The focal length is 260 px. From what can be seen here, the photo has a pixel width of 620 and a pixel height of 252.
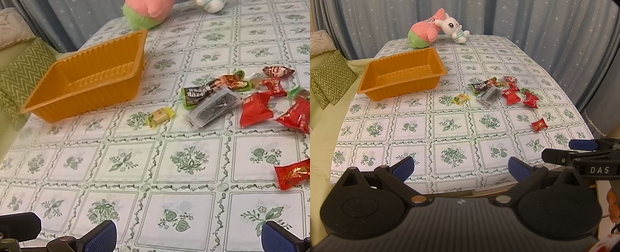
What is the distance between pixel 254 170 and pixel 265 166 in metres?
0.01

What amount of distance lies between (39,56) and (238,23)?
1.17 metres

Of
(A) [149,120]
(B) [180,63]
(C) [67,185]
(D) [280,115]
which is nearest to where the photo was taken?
(D) [280,115]

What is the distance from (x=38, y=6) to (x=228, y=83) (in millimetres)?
1448

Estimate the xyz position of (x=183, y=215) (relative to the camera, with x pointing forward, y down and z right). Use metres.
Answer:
(0.289, 0.101, 0.031)

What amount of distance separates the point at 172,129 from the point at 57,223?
0.22 m

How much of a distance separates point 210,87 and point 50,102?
0.975 ft

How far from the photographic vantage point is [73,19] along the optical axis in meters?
1.43

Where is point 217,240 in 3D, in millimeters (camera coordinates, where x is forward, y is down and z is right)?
(250, 117, 64)

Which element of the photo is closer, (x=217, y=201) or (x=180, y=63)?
(x=217, y=201)

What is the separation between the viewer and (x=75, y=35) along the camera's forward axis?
1520mm

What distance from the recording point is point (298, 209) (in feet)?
0.79

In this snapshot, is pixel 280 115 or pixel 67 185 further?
pixel 67 185

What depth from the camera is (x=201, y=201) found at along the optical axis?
0.29m

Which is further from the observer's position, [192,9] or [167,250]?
[192,9]

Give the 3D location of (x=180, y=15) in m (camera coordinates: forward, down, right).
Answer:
(0.776, -0.343, 0.070)

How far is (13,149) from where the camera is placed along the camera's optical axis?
0.55 meters

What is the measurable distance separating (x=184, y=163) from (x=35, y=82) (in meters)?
1.25

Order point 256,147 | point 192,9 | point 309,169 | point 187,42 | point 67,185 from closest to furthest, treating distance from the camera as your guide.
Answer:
1. point 309,169
2. point 256,147
3. point 67,185
4. point 187,42
5. point 192,9

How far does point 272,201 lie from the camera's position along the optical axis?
0.849ft

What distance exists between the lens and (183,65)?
0.54 meters

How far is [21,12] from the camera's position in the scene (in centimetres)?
143.5

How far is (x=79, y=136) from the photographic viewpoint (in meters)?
0.48
